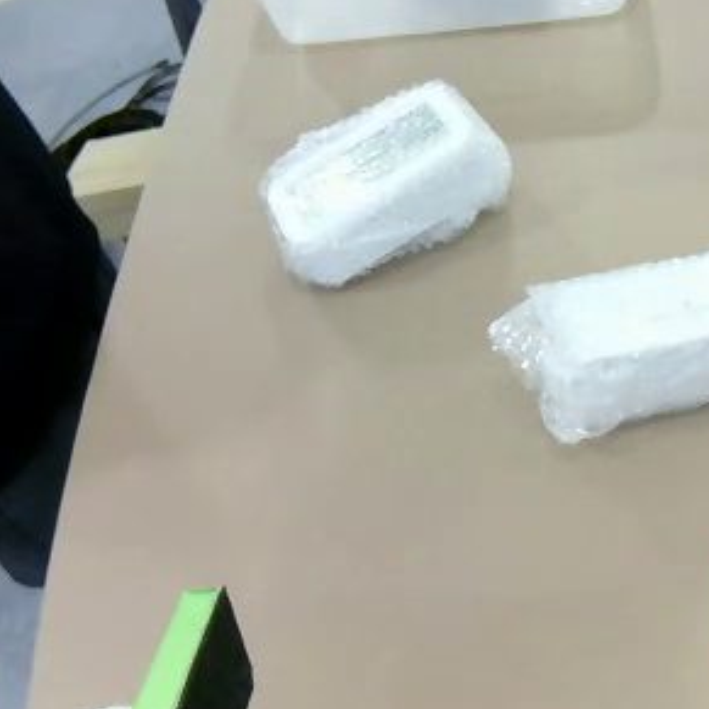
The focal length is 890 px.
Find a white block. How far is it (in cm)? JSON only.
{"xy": [683, 332], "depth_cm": 43.1}
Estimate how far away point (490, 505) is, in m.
0.48
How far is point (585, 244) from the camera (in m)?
0.56
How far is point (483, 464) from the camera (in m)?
0.49
